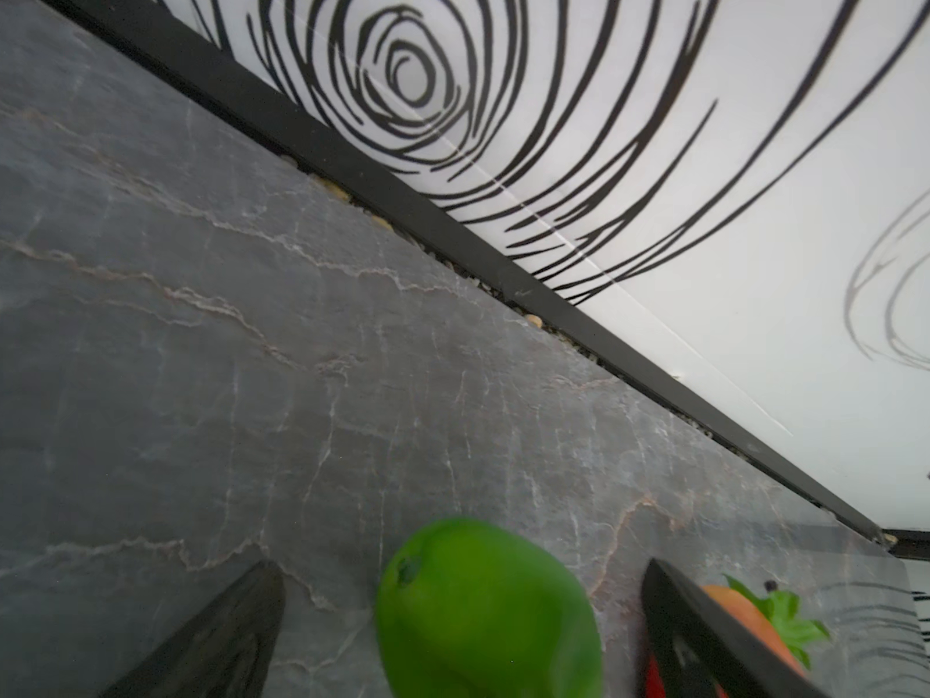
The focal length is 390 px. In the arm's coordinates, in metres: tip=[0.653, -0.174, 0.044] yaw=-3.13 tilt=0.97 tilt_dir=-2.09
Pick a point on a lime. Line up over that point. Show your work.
Lime: pixel (485, 609)
Spot straight below the gripper: (461, 580)
Gap right in the picture ≈ 0.001 m
Gap up in the picture ≈ -0.005 m
Picture right, in the arm's axes = (cos(yaw), sin(yaw)) = (cos(-3.13), sin(-3.13)) = (-1.000, -0.012)
Picture up, in the arm's axes = (-sin(yaw), cos(yaw)) = (0.012, -1.000)
Move = gap right × picture right + gap up × picture up = 0.001 × (-1.000, -0.012) + (-0.005) × (0.012, -1.000) = (-0.001, 0.005) m
Goal = tip + move = (0.653, -0.174) + (-0.001, 0.005) = (0.652, -0.169) m
Length of the move = √((-0.001)² + 0.005²) = 0.005 m
Lined up already (within 0.02 m)? 0.005 < 0.02, so yes
